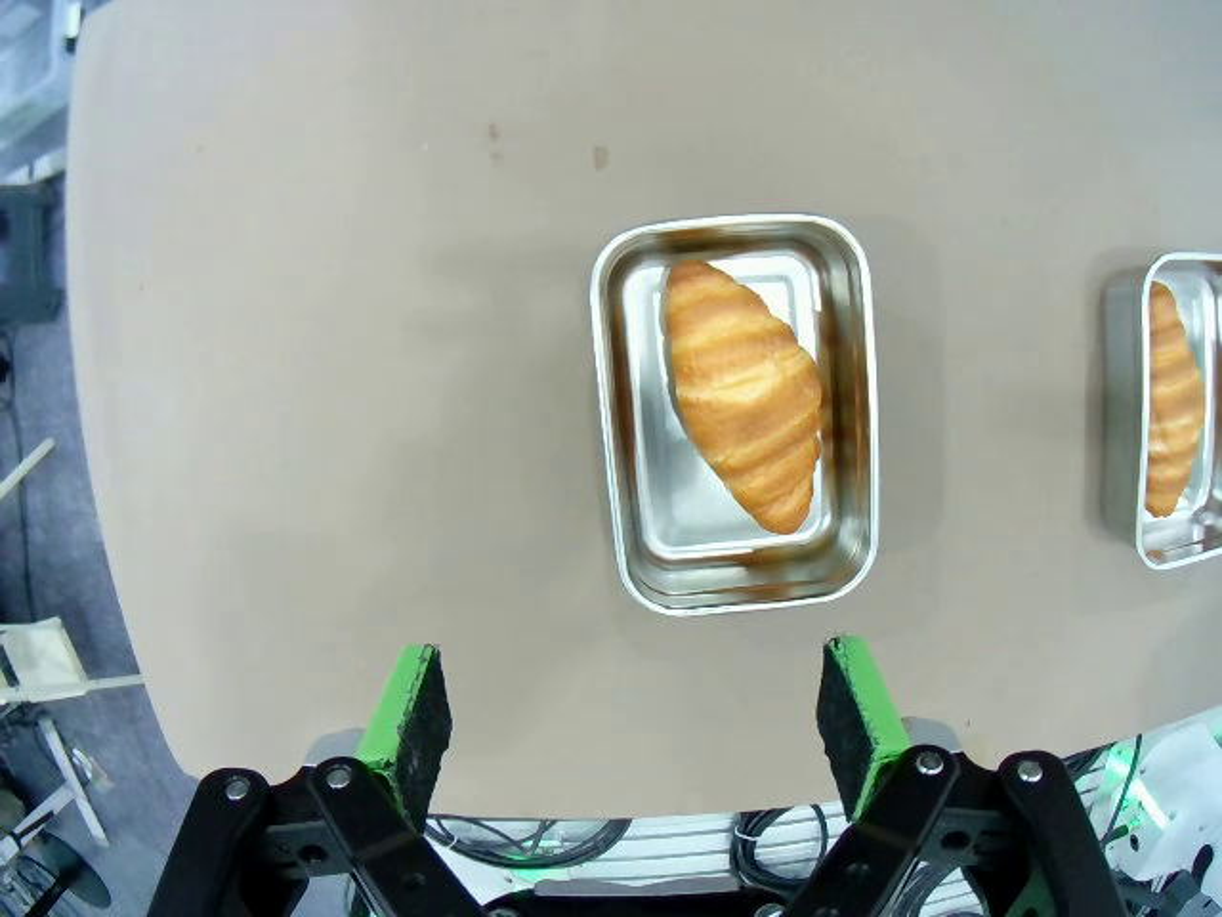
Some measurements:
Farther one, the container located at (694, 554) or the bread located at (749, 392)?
the container
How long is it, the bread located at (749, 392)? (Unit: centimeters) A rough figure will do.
13 centimeters
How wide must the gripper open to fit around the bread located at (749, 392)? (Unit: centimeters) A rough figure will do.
7 centimeters
